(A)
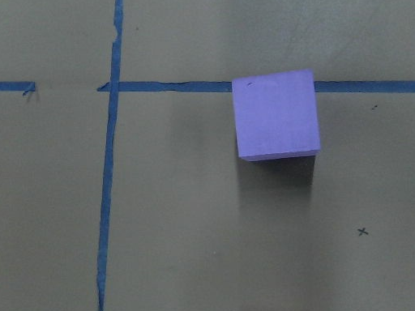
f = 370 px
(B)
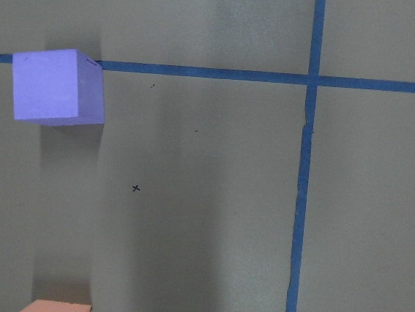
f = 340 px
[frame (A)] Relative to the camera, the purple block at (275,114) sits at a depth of 277 mm.
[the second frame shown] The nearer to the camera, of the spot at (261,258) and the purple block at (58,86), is the purple block at (58,86).
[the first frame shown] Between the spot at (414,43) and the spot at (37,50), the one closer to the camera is the spot at (414,43).
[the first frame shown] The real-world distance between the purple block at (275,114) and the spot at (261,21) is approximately 115 mm.
